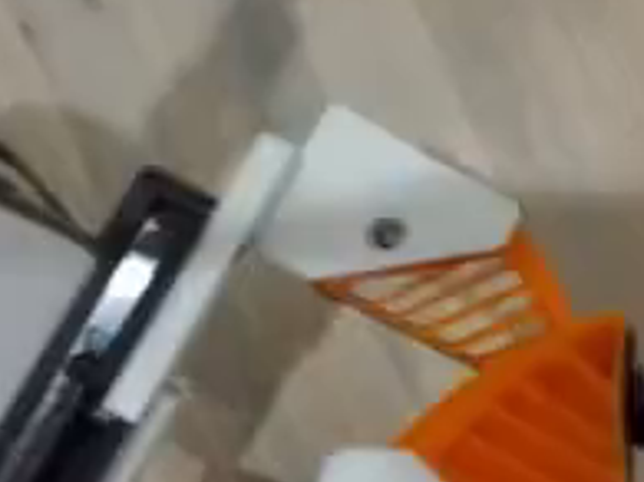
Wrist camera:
Prompt: What's the camera's distance to pixel x=213, y=387? Use cm.
Response: 48.2 cm

Prompt: Distance of pixel x=358, y=236 relative to pixel x=315, y=24? Use cm.
Response: 19.7 cm

Prompt: how far away is pixel x=57, y=335 from the camera in this shot
Use cm.
Response: 28.3 cm

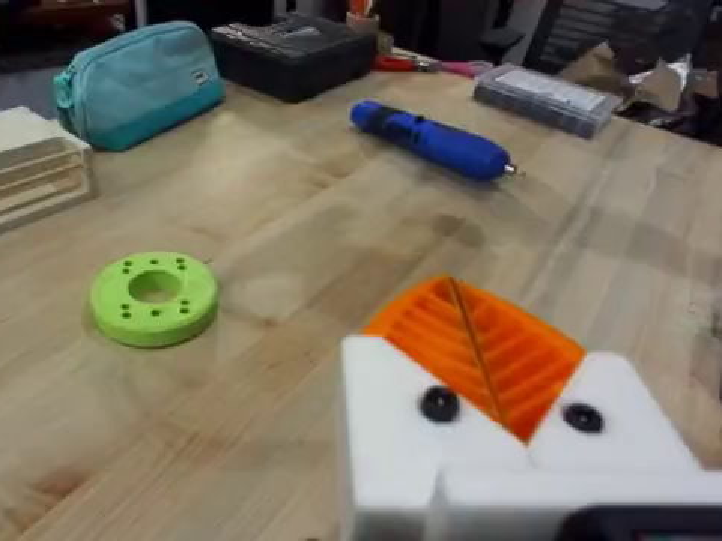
Prompt: What's the camera's distance to pixel x=360, y=239? Use cm.
Response: 51.2 cm

Prompt: Distance of pixel x=543, y=39 relative to pixel x=269, y=238? Use cm.
Response: 156.2 cm

Prompt: how far away is pixel x=674, y=191 from the camera in this shot
Use cm.
Response: 70.5 cm

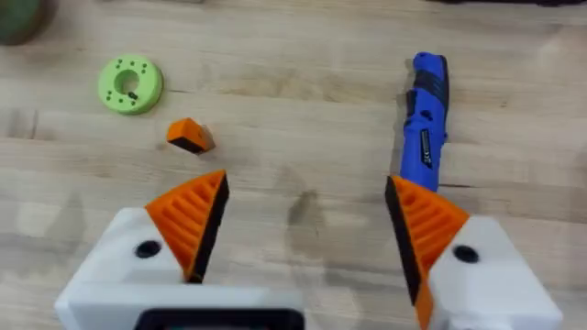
Prompt: What's the camera's distance to pixel x=355, y=41? Use cm.
Response: 48.6 cm

Prompt: Distance of pixel x=277, y=236 relative to pixel x=355, y=41? Use cm.
Response: 29.8 cm

Prompt: how far away is pixel x=492, y=53 from the camera in this shot
Use cm.
Response: 46.9 cm

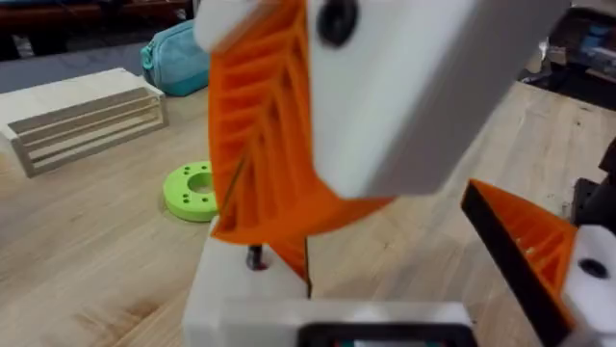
Prompt: What's the camera's distance to pixel x=227, y=285? Use cm.
Response: 9.7 cm

Prompt: Distance of pixel x=15, y=39 relative to pixel x=465, y=48? Use cm.
Response: 156.8 cm

Prompt: how far away is pixel x=281, y=134 from the camera in this shot
Use cm.
Response: 10.6 cm

